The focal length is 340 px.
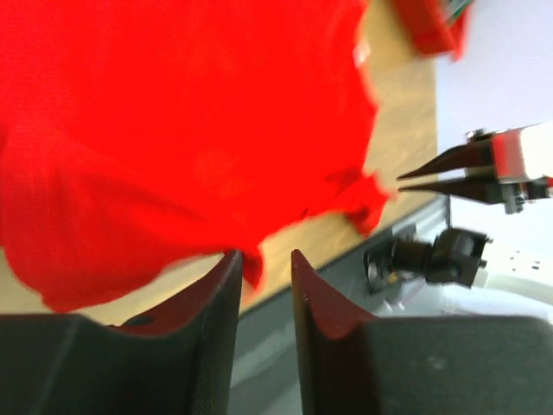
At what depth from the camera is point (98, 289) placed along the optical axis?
0.234 metres

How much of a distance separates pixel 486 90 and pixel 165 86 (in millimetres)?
696

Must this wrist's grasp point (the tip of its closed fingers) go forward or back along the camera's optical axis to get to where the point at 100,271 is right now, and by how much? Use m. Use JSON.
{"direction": "forward", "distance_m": 0.080}

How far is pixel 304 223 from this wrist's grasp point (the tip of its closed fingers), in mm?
289

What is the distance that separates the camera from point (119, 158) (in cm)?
25.5

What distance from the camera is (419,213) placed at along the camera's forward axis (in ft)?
2.336

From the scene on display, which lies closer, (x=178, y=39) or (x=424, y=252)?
(x=178, y=39)

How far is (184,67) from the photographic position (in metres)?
0.297

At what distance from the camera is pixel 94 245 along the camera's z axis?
226mm

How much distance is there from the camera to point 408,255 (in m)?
0.572

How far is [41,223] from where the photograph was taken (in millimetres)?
208

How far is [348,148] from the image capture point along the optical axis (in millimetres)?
487

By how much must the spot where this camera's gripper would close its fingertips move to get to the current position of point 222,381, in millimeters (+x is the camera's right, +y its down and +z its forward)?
(-10, 30, -53)

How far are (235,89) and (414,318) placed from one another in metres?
0.337

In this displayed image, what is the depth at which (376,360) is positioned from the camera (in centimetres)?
3.1

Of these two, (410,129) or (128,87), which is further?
(410,129)

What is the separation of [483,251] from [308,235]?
277 millimetres

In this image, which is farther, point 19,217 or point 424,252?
point 424,252

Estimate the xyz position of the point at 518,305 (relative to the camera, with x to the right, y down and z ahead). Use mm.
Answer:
(511, 200, 711)

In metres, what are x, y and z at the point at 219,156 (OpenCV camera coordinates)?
(-0.058, -0.053, 0.327)

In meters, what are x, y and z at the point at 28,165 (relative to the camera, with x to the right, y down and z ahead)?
(-0.152, -0.028, 0.203)

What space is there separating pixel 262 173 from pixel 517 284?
397 mm

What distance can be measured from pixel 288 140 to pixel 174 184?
0.161m

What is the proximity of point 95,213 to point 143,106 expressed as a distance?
0.320 ft

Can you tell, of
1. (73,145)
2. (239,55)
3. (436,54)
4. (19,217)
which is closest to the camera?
(19,217)

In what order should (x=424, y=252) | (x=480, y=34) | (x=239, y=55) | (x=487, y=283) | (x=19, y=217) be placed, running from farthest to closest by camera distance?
(x=480, y=34) > (x=424, y=252) > (x=487, y=283) > (x=239, y=55) > (x=19, y=217)

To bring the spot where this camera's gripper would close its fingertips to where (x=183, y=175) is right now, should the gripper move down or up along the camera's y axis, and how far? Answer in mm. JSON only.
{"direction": "up", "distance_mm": 51}
